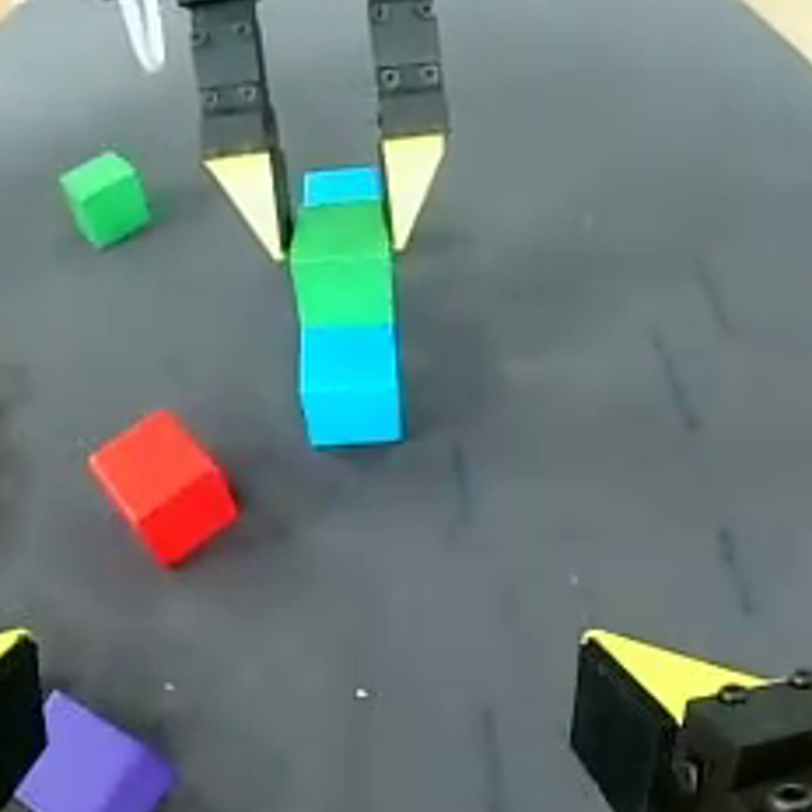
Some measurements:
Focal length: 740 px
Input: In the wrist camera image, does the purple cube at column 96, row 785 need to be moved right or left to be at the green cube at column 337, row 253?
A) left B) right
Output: B) right
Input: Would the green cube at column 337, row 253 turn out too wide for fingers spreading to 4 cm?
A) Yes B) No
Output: B) No
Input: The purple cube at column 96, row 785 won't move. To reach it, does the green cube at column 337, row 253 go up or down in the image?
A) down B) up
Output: A) down
